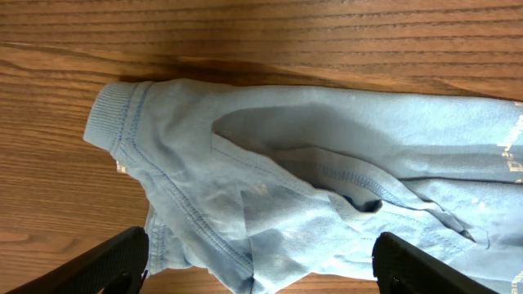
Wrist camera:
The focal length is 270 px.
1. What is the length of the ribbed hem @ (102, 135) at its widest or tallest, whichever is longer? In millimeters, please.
38 mm or so.
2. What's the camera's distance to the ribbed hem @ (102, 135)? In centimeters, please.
That's 14.8 cm.
